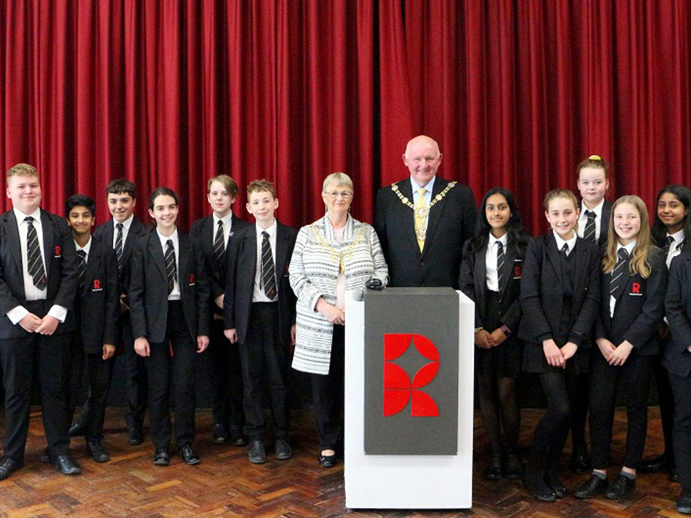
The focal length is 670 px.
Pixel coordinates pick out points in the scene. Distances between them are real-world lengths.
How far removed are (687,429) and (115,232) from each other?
3002mm

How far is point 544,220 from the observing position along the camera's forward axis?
434cm

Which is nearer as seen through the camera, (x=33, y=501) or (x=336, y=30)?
(x=33, y=501)

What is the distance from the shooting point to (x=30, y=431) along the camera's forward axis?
3885 millimetres

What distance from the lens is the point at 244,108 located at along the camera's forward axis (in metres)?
4.45

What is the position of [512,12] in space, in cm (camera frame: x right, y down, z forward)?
(109, -161, 437)

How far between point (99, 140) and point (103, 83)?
1.23 ft

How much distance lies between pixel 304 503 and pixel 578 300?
1.45 metres

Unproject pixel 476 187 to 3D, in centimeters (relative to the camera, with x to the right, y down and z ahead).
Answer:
(85, -47, 436)

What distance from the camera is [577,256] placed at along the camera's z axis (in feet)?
9.38

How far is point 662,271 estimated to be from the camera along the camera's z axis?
279 cm

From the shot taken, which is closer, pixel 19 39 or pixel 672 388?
pixel 672 388

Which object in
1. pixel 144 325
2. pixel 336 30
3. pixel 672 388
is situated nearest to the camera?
pixel 672 388

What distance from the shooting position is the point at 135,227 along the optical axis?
12.4ft

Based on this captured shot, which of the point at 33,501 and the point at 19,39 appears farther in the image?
the point at 19,39

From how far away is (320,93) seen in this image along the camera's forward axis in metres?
4.42

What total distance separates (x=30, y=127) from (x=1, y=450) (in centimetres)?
222

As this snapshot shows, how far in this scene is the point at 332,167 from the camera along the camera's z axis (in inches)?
175

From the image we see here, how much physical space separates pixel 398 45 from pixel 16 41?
2.56 meters

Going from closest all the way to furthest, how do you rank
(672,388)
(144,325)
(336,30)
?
(672,388), (144,325), (336,30)

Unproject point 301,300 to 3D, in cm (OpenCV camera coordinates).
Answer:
(-21, 20, 324)

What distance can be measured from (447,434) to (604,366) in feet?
2.51

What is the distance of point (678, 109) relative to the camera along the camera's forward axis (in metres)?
4.30
